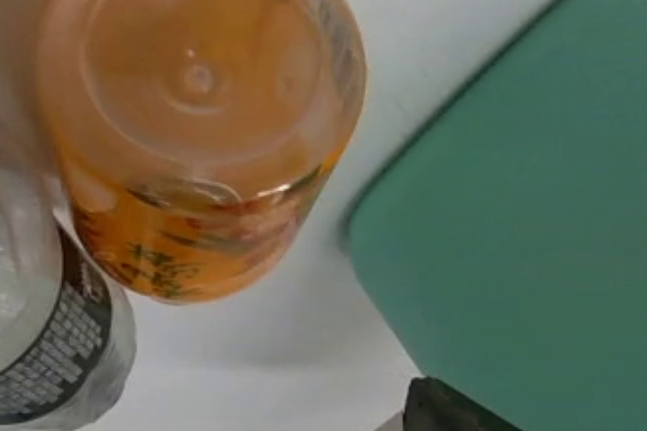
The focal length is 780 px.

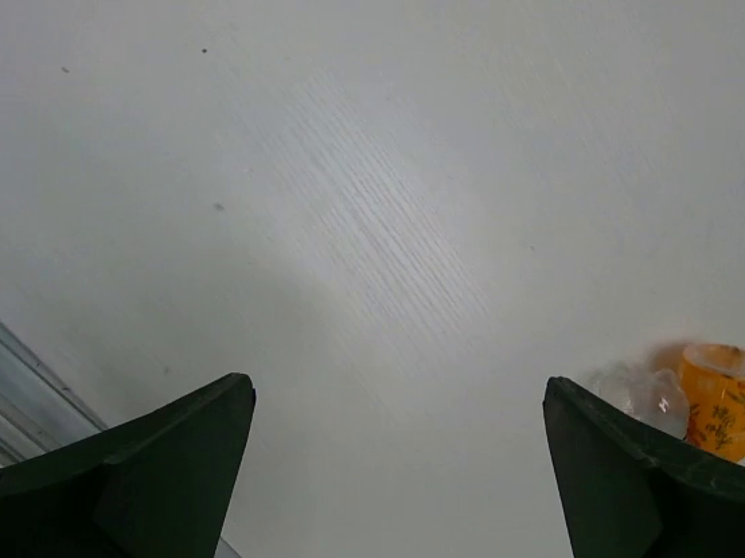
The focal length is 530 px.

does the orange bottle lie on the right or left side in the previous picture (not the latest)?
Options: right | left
left
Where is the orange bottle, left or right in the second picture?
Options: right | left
right
